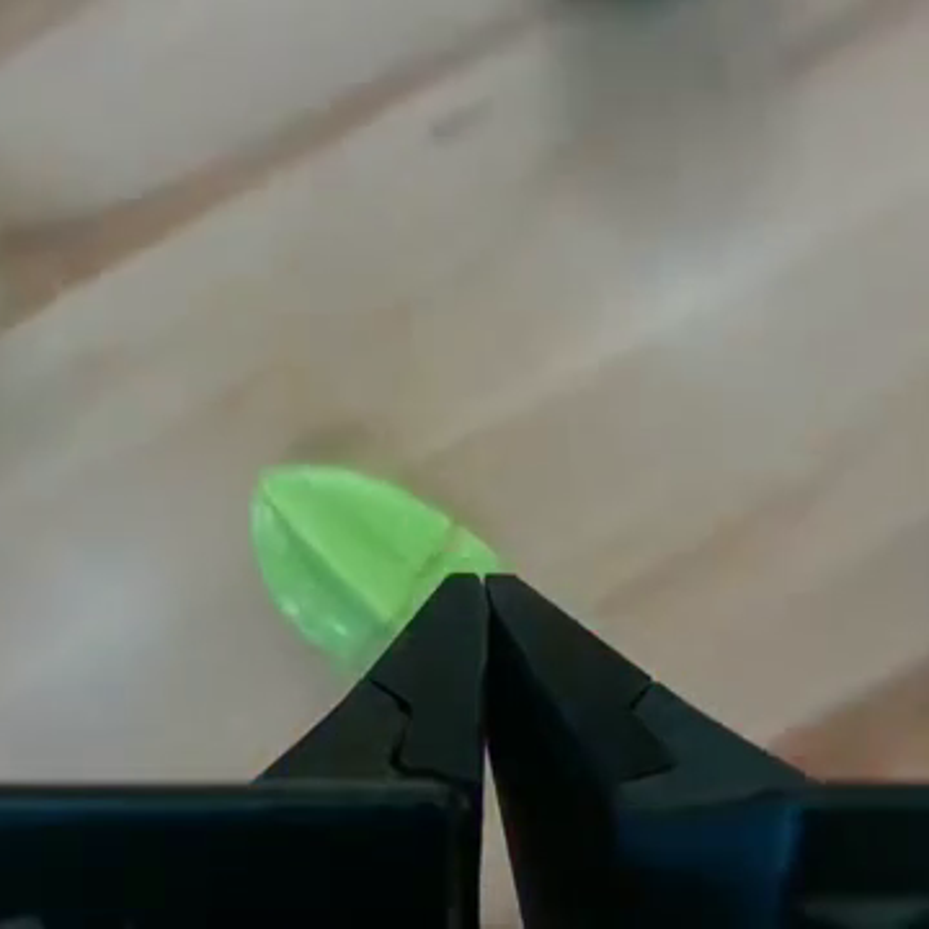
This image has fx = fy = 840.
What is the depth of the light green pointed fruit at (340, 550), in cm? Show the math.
Real span ≈ 4.9 cm
Edge pixels: (274, 599), (416, 496)
Span in pixels = √((416 − 274)² + (599 − 496)²) = 175 px
Depth = focal length × real span ÷ span in pixels = 840 × 4.9 ÷ 175 = 23.5 cm
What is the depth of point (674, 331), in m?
0.241
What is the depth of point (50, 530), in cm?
24.0
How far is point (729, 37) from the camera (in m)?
0.226
